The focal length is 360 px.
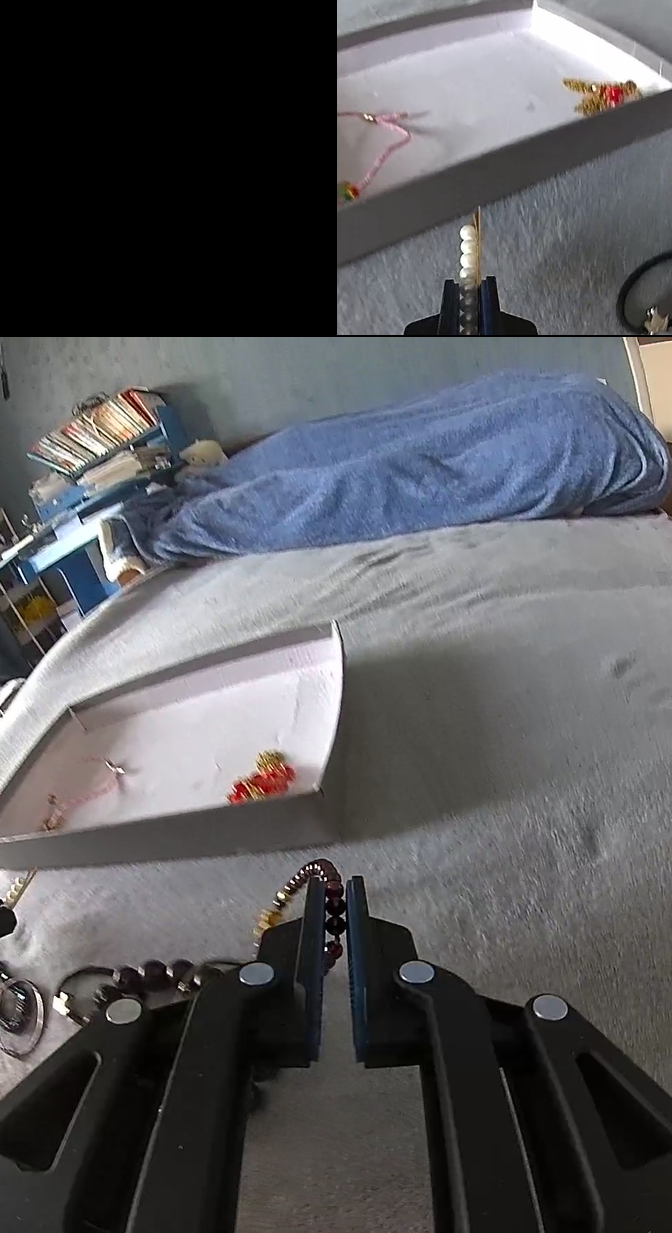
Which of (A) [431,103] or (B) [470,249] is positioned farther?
(A) [431,103]

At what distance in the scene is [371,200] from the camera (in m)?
0.13

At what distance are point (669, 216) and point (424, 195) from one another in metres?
0.13

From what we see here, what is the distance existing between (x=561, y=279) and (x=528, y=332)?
67 mm

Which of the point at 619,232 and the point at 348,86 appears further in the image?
the point at 348,86

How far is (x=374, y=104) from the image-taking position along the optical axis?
24.6 centimetres

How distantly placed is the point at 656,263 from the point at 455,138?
136 millimetres

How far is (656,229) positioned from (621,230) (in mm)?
20

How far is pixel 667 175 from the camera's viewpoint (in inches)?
8.17

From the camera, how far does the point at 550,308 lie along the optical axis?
14.2cm

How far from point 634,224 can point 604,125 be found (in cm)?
5.6

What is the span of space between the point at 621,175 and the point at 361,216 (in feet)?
0.47

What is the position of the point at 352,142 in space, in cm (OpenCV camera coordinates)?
(-9.5, -1.8, 21.4)

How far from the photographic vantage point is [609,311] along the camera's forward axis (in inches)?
5.57

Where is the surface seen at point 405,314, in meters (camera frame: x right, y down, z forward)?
(-0.041, 0.060, 0.136)

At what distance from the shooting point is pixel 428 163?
7.98 inches

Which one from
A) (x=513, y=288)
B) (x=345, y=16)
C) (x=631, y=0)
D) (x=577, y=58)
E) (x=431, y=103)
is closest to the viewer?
(x=513, y=288)

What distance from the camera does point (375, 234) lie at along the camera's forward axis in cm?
14.8

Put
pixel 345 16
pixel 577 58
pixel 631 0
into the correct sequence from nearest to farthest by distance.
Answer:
pixel 577 58
pixel 345 16
pixel 631 0

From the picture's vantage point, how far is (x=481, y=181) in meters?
0.17

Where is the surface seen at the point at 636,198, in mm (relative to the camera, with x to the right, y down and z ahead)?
(74, 16, 192)

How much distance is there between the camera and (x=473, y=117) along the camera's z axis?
0.24m

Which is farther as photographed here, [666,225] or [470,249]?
[666,225]
